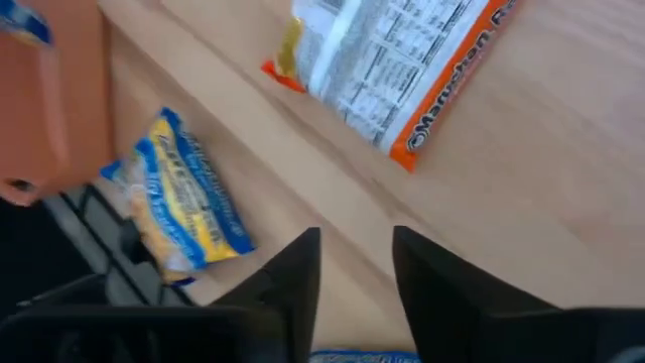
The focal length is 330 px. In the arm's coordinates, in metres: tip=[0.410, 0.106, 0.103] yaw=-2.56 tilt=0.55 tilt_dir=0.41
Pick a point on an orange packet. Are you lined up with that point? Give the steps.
Orange packet: at (404, 70)
Spot straight below the gripper: (430, 176)
Error right in the picture ≈ -0.010 m
Error up in the picture ≈ 0.059 m
Picture right, in the arm's axes = (cos(yaw), sin(yaw)) = (cos(-2.56), sin(-2.56)) = (-0.836, -0.549)
Picture up, in the arm's axes = (-sin(yaw), cos(yaw)) = (0.549, -0.836)
Move = error right × picture right + error up × picture up = -0.010 × (-0.836, -0.549) + 0.059 × (0.549, -0.836) = (0.041, -0.044) m
Target = tip + move = (0.410, 0.106) + (0.041, -0.044) = (0.451, 0.062) m
Length of the move = √(0.041² + (-0.044)²) = 0.060 m
Lined up (within 0.02 m)? 0.060 ≥ 0.02, so no
